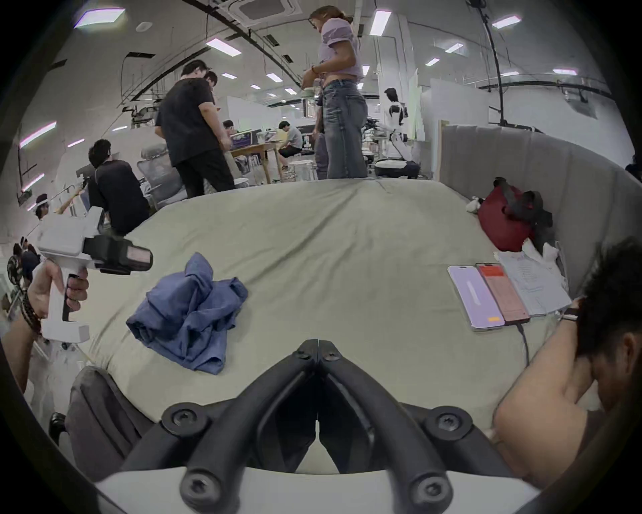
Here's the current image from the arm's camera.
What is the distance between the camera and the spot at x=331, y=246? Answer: 438 mm.
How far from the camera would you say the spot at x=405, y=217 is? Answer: 543 mm.
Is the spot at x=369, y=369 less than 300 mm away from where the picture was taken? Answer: Yes.
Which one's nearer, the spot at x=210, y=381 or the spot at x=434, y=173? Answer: The spot at x=210, y=381.
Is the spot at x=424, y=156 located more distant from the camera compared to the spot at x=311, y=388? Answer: Yes.
